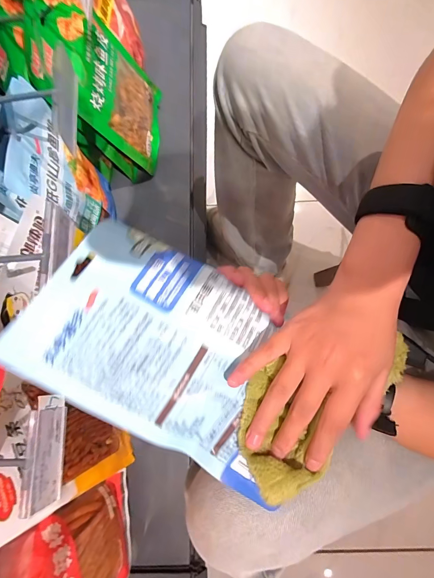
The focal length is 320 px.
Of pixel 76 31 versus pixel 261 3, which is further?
pixel 261 3

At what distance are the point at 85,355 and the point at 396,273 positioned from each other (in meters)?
0.225

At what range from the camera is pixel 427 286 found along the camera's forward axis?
332mm

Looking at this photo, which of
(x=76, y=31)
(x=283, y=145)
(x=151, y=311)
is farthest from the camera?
(x=76, y=31)

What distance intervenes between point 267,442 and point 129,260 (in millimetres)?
168

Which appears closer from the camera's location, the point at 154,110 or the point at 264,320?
the point at 264,320

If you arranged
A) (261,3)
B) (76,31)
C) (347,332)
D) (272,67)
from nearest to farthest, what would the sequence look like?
(347,332)
(272,67)
(76,31)
(261,3)

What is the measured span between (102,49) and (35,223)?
1.075 ft

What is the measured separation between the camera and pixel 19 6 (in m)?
0.475

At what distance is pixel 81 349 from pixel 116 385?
34 mm

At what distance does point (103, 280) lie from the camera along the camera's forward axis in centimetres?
23.0

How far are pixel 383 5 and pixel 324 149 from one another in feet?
3.064

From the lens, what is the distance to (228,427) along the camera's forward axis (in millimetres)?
224

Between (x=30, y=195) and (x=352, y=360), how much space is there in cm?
41.1

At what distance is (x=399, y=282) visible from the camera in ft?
0.724

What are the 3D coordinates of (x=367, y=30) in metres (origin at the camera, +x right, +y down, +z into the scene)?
(0.480, -0.815, 1.018)

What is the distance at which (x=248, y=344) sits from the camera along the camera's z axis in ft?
0.773

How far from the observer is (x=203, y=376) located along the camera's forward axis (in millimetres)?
224

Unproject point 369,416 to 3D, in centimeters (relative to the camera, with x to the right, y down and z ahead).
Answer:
(10.9, 9.2, 21.3)

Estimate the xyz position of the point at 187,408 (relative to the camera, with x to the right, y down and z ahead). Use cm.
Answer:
(-2.1, 8.5, 22.0)

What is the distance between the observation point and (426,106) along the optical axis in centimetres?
23.3

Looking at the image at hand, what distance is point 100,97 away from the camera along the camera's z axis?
1.698ft

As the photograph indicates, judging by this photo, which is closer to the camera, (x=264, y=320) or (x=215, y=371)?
(x=215, y=371)
